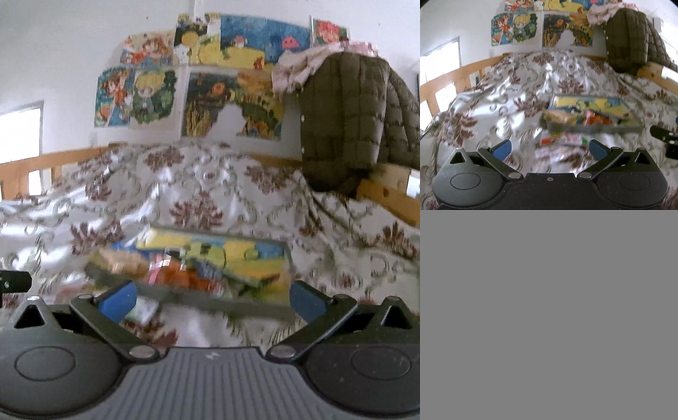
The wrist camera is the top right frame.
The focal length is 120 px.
Q: From the camera's viewpoint, is the glossy patterned bedspread at (x=520, y=83) closer in than pixel (x=576, y=136)?
a: Yes
b: No
A: b
Q: Estimate, in the real 3D scene, the distance from pixel (x=576, y=136) to the glossy patterned bedspread at (x=520, y=83).
a: 481 mm
b: 1866 mm
c: 947 mm
A: a
Q: Please report the distance between the lens and pixel (x=547, y=155).
a: 493 mm
b: 254 mm
A: b
Q: Distance of pixel (x=606, y=32) from camera < 530 mm?
a: Yes
b: No
A: b
